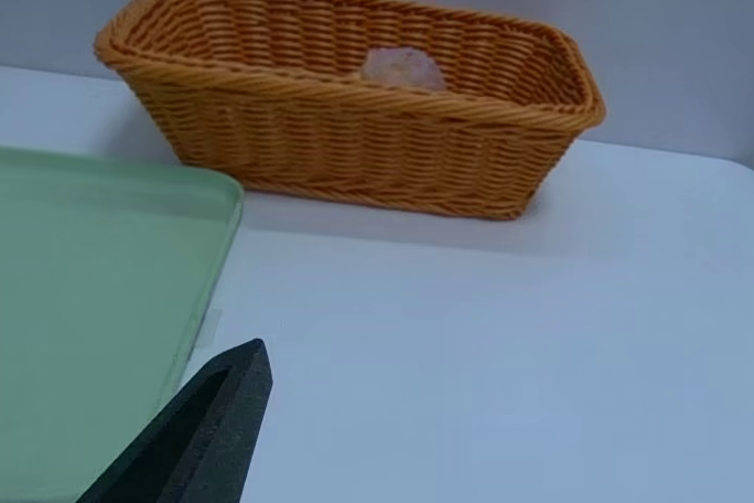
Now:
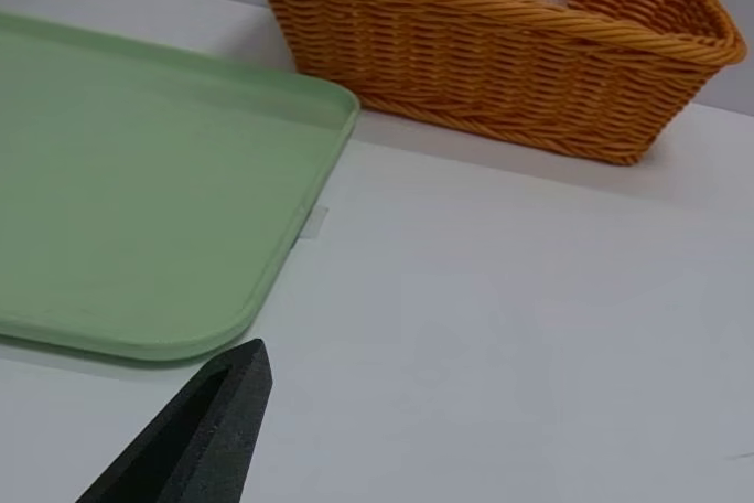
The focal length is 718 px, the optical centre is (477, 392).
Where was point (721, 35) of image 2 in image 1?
[581, 98]
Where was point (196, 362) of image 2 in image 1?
out of view
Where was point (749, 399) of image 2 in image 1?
[630, 457]
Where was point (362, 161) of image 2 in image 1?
[250, 246]
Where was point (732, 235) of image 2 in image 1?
[612, 282]
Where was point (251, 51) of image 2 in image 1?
[128, 144]
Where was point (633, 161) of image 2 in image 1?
[516, 215]
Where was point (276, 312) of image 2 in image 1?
hidden
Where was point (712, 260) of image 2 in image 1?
[594, 313]
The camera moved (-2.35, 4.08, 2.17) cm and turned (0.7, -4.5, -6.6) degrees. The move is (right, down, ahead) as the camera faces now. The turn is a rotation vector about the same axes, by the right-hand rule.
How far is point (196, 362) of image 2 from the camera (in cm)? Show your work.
In image 1: out of view, so can't triangulate
Estimated depth ≈ 26.0 cm
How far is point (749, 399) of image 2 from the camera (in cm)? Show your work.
In image 1: (630, 457)
Lens distortion: small
Without the rotation = (630, 457) rotated by (-0.7, 4.5, 6.6) degrees = (681, 488)
Parallax in y = 488 − 399 = 89 px
Pixels from centre = 488 − 392 = 96 px
Depth = (focal length × move down − pixels from centre × move ahead) / parallax = (718 × 4.08 − 96 × 2.17) / 89 = (2929.44 − 208.32) / 89 = 2721.12 / 89 = 30.6 cm
